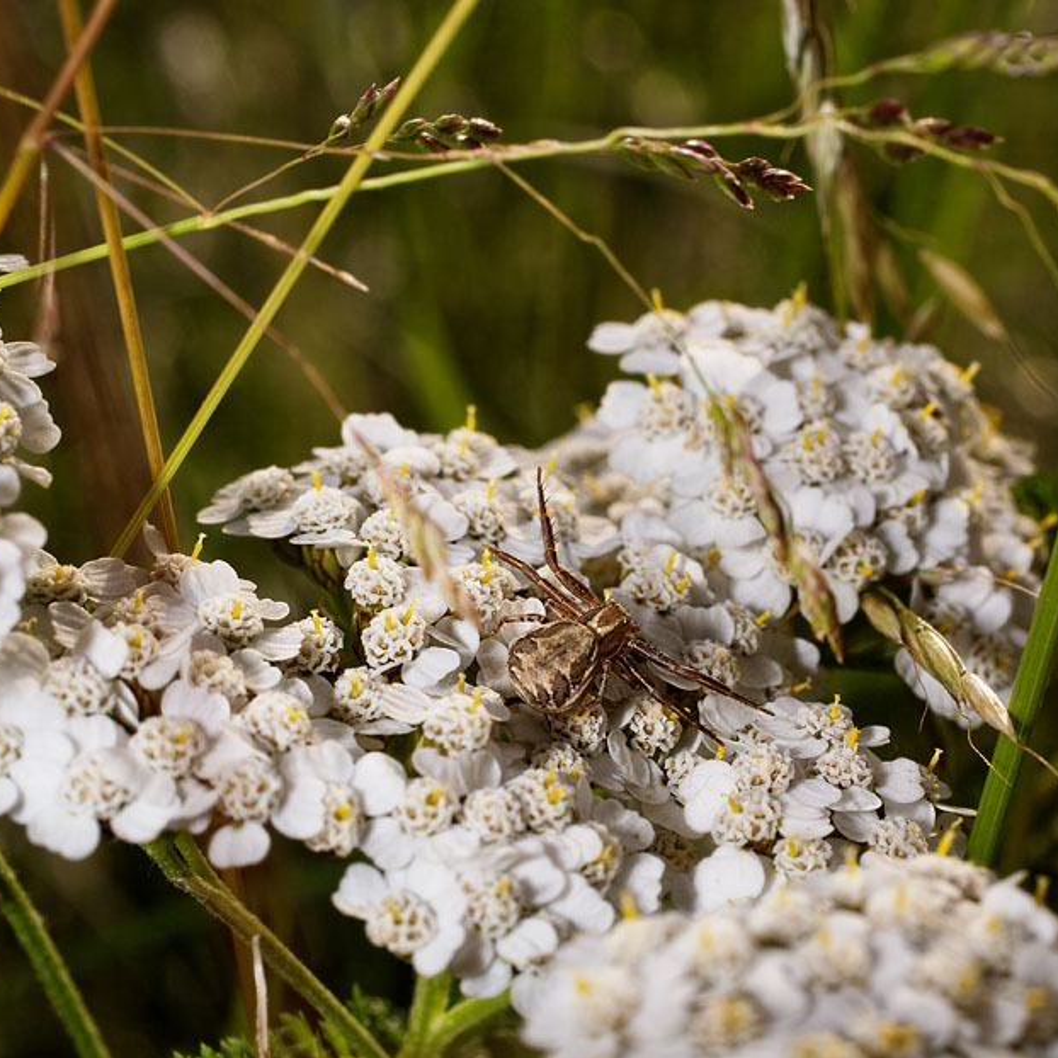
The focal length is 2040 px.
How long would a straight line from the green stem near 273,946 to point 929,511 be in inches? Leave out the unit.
1.8

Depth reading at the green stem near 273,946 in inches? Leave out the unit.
4.1

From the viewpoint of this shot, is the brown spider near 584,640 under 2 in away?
no

